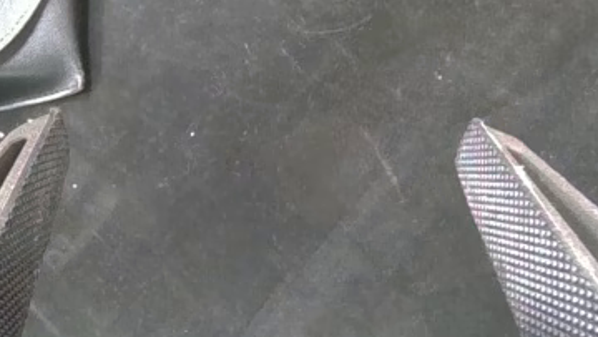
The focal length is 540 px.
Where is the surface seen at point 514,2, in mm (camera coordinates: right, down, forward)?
(87, -68, 234)

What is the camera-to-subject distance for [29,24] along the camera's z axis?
0.741ft

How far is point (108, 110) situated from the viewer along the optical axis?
243 mm

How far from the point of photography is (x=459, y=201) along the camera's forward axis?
226 mm

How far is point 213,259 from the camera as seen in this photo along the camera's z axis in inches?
9.09

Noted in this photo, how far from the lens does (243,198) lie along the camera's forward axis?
23.3 centimetres

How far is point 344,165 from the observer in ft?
0.759

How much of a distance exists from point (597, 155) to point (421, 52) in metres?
0.077

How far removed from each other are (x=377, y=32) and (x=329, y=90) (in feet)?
0.105

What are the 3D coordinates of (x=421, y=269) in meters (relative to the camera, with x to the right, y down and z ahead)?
(0.048, 0.040, 0.224)

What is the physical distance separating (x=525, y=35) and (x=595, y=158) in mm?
55

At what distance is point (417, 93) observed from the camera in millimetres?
232

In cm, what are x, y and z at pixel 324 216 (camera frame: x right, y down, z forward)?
(1.0, 2.0, 22.9)

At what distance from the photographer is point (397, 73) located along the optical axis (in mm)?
234

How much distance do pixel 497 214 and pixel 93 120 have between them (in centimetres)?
19.2

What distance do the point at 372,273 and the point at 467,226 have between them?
4.1 centimetres

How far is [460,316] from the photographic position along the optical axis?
220 mm
